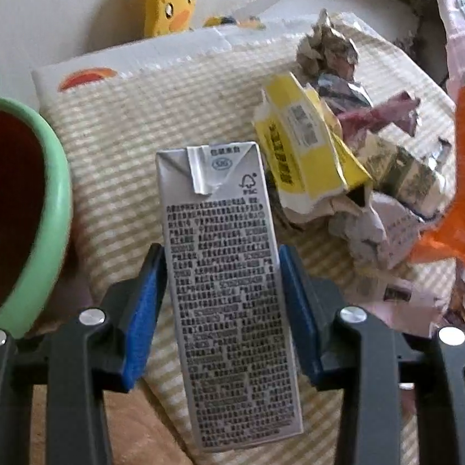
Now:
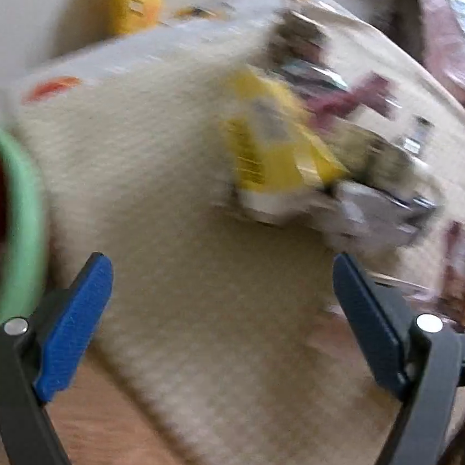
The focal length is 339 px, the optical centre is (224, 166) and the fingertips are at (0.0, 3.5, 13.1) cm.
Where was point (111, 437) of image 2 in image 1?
[121, 424]
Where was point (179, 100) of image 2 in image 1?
[210, 100]
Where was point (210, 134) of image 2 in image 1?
[240, 135]
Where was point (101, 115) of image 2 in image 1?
[134, 107]
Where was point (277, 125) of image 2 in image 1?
[308, 132]
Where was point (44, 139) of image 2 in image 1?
[78, 126]
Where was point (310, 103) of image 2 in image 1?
[337, 115]
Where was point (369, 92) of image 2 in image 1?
[395, 109]
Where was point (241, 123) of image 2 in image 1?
[272, 126]
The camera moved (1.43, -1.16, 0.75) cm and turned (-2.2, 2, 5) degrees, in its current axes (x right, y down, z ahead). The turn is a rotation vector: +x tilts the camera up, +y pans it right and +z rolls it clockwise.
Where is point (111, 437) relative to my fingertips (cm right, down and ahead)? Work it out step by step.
Same point in image 1: (121, 424)
Lens distortion: too large to triangulate
Estimated depth ≈ 14.4 cm
Right of the camera ≈ -6.7 cm
Down from the camera ≈ 16.0 cm
Offset = (right, down, depth) - fingertips = (-6.7, 16.0, 14.4) - (0.0, 3.5, 13.1) = (-6.7, 12.5, 1.3) cm
Would the fingertips close on that exact spot? no
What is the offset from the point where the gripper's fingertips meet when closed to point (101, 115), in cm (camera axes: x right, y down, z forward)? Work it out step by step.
Same point in image 1: (134, 107)
Lens distortion: too large to triangulate
Estimated depth ≈ 29.8 cm
Right of the camera ≈ -11.4 cm
Down from the camera ≈ -4.7 cm
Offset = (right, down, depth) - fingertips = (-11.4, -4.7, 29.8) - (0.0, 3.5, 13.1) = (-11.4, -8.2, 16.7) cm
Would the fingertips close on that exact spot? no
